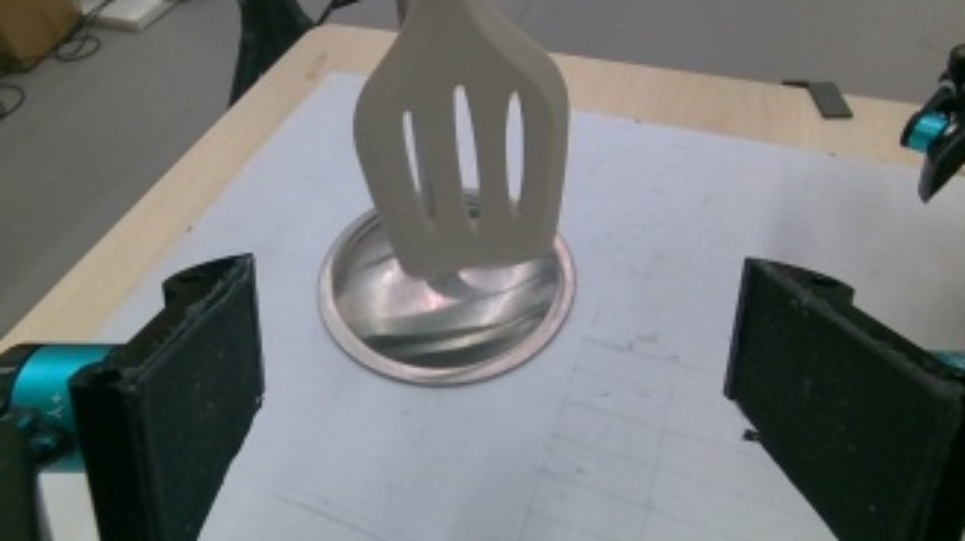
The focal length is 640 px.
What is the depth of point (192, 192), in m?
0.471
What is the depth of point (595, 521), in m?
0.277
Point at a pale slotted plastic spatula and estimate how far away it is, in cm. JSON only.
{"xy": [460, 51], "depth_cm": 24.6}
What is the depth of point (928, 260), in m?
0.355
